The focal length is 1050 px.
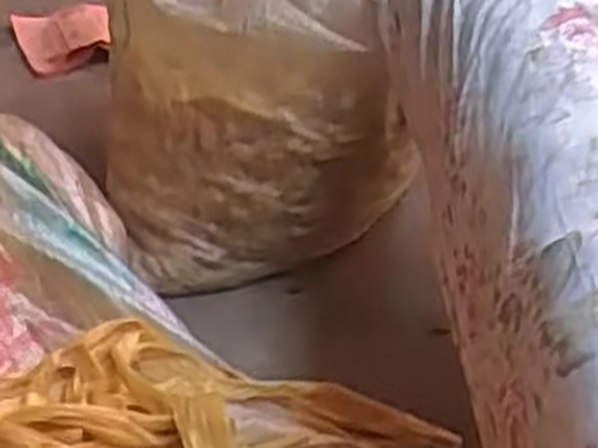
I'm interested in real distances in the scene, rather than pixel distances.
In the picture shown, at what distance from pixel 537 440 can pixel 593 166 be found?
0.551ft

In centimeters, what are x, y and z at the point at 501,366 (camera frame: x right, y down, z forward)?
(11.7, 8.3, 62.0)

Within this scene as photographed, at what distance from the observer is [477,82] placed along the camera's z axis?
0.768 m

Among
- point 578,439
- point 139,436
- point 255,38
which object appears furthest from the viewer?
point 255,38

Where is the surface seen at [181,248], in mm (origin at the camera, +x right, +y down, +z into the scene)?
(-116, 24, 1032)

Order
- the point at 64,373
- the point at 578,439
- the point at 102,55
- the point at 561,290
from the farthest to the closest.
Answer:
the point at 102,55 > the point at 64,373 > the point at 561,290 > the point at 578,439

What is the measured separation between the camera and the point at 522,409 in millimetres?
569

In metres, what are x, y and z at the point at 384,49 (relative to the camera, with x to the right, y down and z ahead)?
(0.078, -0.160, 0.973)

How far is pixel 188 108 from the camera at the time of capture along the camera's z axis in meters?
1.012

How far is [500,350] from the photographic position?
62.2cm

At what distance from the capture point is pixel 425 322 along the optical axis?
100.6 centimetres

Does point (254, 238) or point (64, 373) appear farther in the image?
point (254, 238)

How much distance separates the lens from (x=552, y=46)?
73.9 cm

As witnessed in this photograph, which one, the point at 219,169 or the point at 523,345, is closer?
the point at 523,345

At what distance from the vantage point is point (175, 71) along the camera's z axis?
1.006m

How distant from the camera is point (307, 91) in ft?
3.277

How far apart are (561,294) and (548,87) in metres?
0.188

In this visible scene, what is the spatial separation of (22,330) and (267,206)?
0.887 ft

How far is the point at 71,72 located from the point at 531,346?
106.2cm

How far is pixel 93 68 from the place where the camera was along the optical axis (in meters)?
1.465

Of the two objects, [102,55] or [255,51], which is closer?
[255,51]

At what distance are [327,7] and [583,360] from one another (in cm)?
62.1

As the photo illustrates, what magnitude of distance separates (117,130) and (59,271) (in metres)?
0.219
